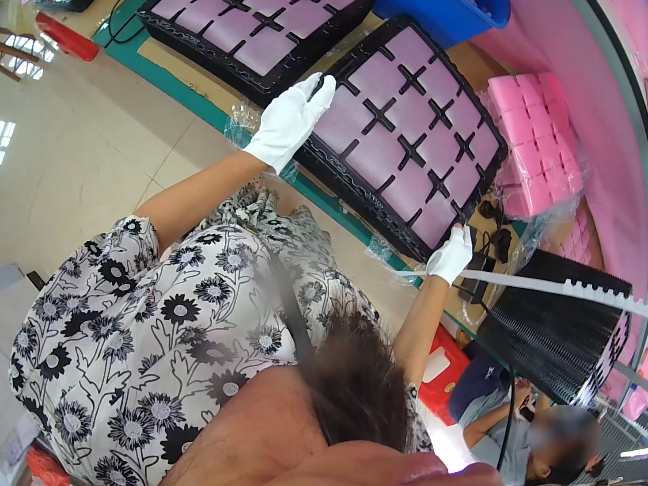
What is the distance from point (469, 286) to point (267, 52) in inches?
27.93

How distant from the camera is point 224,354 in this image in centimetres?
14.8

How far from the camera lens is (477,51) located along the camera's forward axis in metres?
0.577

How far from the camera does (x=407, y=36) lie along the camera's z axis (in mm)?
374

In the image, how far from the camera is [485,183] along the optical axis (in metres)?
0.493

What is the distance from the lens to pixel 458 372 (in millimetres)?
1197

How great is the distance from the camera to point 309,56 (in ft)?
1.302

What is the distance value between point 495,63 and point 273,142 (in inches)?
31.42

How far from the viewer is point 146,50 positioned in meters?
0.407

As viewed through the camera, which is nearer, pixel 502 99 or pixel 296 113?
pixel 296 113

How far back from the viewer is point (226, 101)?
47.6 centimetres

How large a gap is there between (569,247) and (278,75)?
1.228m

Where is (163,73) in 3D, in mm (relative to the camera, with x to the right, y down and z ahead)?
(-350, -377, 433)

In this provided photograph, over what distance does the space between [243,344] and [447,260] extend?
36.0 centimetres

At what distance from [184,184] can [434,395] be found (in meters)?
1.435

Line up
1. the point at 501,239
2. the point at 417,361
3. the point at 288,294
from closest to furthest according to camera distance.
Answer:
the point at 288,294
the point at 417,361
the point at 501,239

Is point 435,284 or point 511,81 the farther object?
point 511,81

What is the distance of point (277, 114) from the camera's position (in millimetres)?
315

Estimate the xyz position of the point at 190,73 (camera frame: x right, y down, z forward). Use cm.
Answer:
(-28.5, -36.9, 44.8)

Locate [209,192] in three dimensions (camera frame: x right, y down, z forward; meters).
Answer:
(-0.139, -0.062, 0.306)

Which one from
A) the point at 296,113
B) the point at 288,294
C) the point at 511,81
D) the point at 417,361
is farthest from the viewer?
the point at 511,81

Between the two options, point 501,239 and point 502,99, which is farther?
point 501,239

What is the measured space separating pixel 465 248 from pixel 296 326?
1.119 ft
